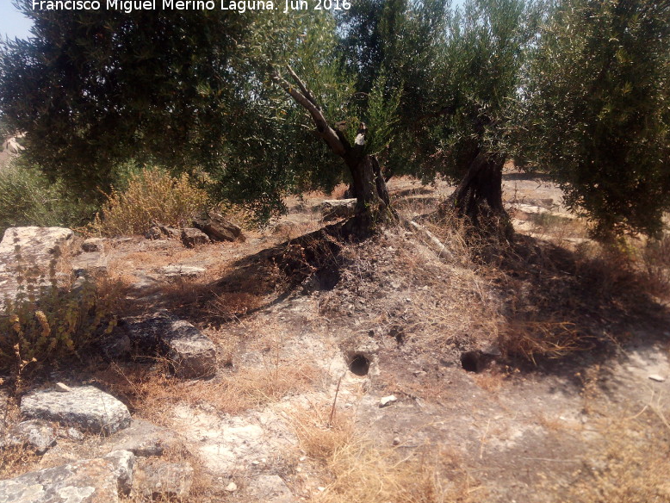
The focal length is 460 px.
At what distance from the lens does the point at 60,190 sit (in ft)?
20.3

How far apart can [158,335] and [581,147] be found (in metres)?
5.29

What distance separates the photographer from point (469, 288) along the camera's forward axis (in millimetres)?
6051

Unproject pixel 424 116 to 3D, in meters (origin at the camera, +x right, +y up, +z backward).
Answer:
(1.58, 2.39, -8.20)

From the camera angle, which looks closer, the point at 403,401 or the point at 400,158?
the point at 403,401

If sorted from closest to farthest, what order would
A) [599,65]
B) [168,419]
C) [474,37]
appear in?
1. [168,419]
2. [599,65]
3. [474,37]

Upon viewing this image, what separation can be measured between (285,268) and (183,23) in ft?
12.6

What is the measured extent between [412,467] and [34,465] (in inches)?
112

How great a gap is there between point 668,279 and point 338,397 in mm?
4268

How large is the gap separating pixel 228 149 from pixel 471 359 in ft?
13.8

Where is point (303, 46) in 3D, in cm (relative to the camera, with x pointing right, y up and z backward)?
(-41, 268, -606)

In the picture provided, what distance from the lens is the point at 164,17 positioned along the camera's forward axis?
5128 millimetres

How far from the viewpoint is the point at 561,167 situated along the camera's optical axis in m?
5.70

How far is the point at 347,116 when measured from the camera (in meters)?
7.27

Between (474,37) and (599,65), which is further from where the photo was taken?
(474,37)

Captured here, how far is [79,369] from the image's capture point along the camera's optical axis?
192 inches

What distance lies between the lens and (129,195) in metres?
11.6

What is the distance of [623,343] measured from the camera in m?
4.99

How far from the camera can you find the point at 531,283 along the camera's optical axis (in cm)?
615

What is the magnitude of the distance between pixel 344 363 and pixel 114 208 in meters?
8.61

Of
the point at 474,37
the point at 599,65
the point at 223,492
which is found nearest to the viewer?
the point at 223,492

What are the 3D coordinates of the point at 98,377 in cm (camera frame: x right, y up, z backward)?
(-243, -130, -476)

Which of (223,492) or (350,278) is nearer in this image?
(223,492)
